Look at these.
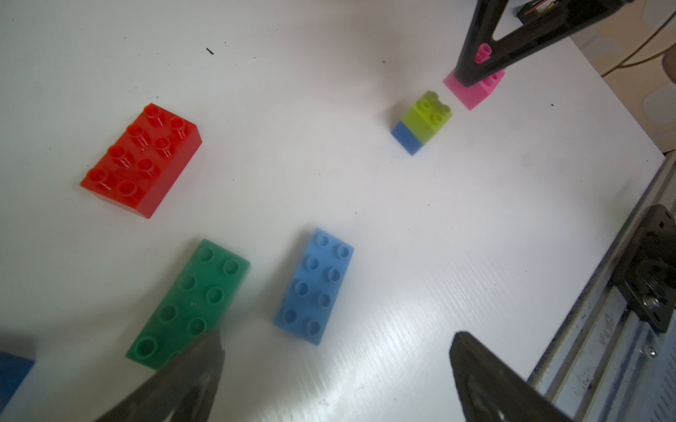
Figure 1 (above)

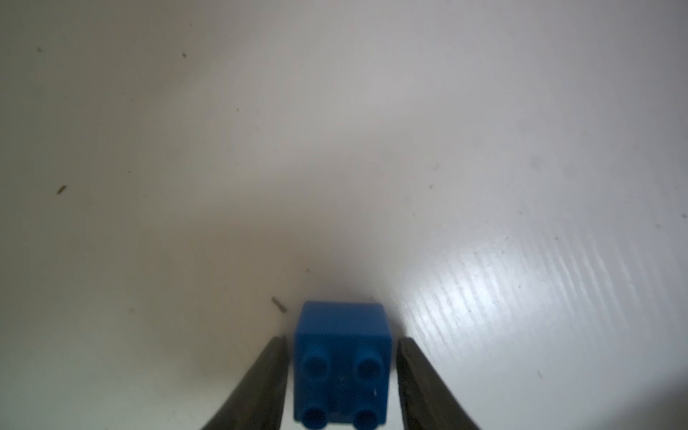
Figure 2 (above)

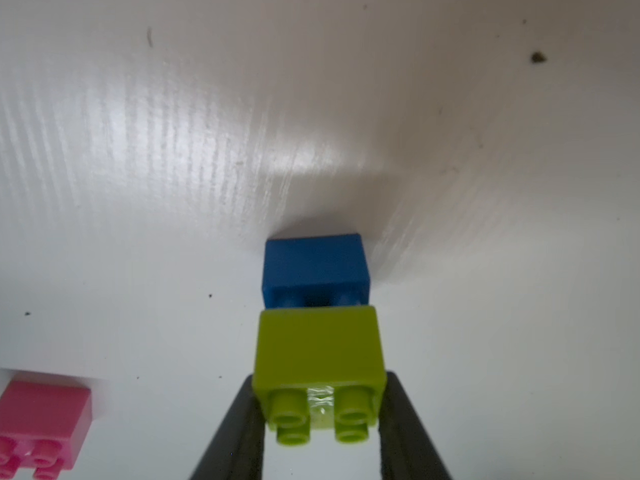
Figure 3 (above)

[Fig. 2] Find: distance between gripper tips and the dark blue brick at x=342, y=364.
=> The fingertips are 0.8 in from the dark blue brick at x=342, y=364.
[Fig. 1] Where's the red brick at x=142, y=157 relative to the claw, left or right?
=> The red brick at x=142, y=157? left.
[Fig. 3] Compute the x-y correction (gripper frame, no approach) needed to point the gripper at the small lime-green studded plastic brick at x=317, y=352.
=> 0.0 in to the right and 0.8 in up in the tool frame.
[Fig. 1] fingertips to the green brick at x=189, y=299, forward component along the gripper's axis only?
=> 1.3 in or so.
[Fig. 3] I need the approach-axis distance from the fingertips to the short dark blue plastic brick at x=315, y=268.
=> 0.9 in forward.
